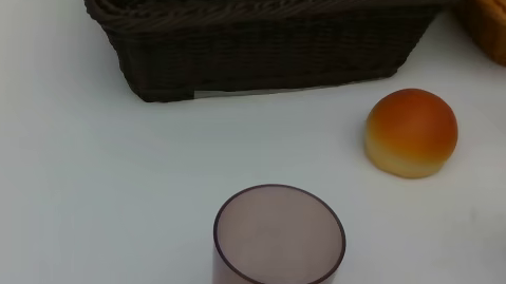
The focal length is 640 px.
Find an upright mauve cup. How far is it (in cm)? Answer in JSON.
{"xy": [279, 267], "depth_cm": 39.4}
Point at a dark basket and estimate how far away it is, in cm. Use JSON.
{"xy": [274, 52], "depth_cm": 50.1}
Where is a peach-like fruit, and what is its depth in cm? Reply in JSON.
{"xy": [411, 131], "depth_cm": 45.7}
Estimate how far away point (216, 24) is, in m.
0.46
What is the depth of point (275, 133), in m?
0.52
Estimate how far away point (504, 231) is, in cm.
45.3
